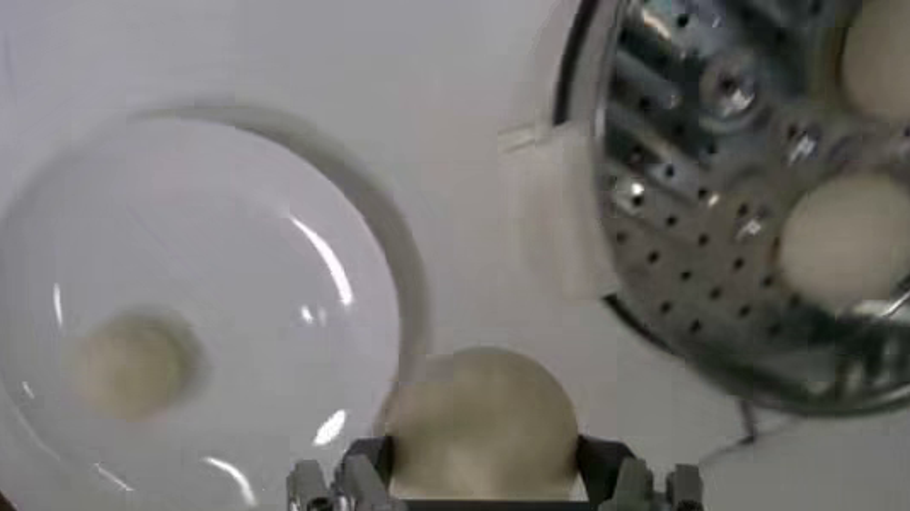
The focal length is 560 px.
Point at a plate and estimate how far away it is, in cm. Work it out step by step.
Pixel: (178, 220)
Endpoints: (23, 416), (357, 212)
Span in the image = √((357 - 23)² + (416 - 212)²) = 391 px
Real span ≈ 33.1 cm
Distance = focal length × real span / span in the image = 560 × 33.1 / 391 = 47.4 cm
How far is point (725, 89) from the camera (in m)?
0.31
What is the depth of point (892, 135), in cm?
32.9
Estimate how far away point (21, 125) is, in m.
0.41
